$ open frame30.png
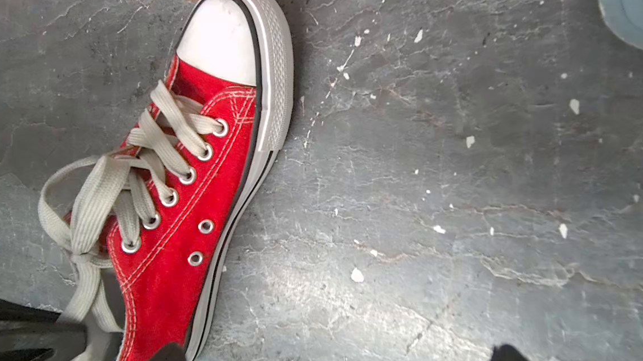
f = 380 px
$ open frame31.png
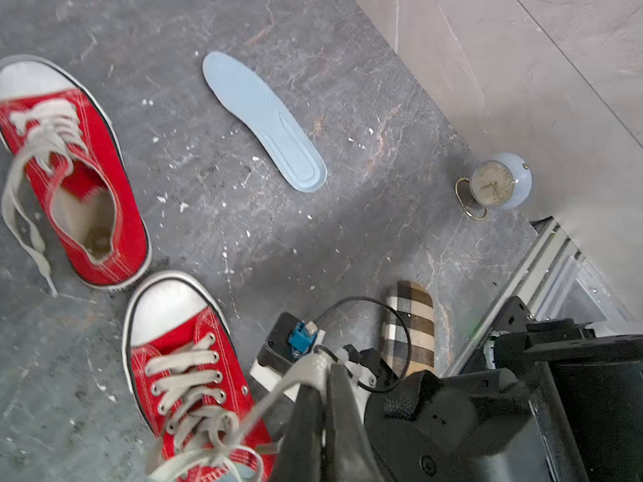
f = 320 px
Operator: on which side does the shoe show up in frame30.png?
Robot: left
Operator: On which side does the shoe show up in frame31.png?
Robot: left
